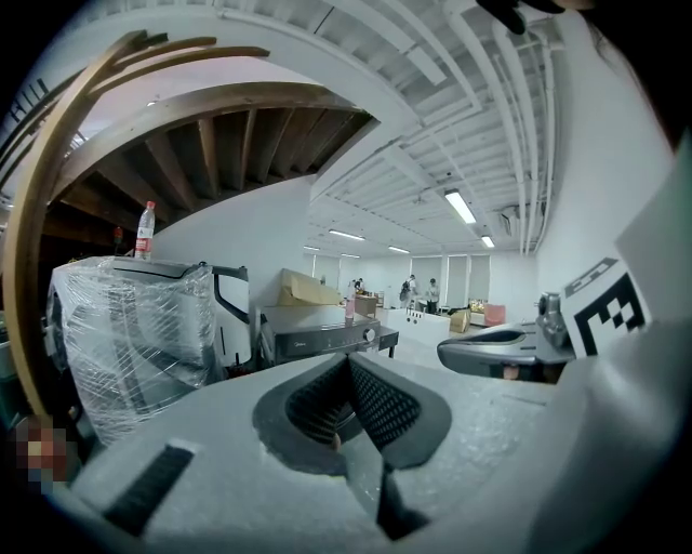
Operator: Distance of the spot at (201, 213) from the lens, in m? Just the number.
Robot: 1.330
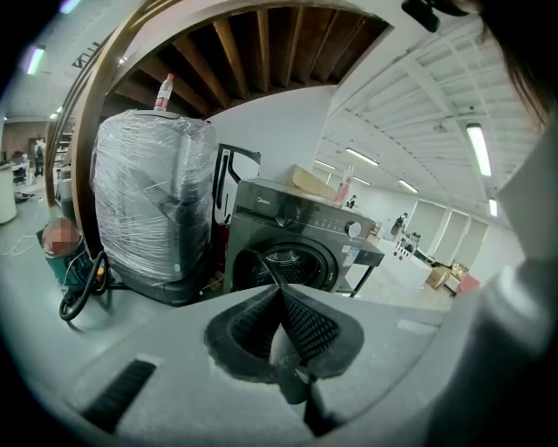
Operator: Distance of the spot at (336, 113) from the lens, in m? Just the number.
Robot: 1.957
